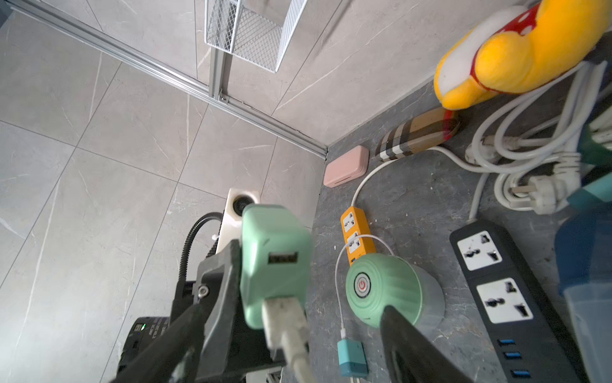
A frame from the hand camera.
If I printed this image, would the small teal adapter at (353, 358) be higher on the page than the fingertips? no
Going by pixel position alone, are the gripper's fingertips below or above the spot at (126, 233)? below
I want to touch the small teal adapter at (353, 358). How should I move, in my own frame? right by 96 millimeters; down by 301 millimeters; forward by 142 millimeters
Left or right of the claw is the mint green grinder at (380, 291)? right
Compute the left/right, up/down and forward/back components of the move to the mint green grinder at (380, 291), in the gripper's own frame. right by 98 millimeters; down by 118 millimeters; forward by 111 millimeters
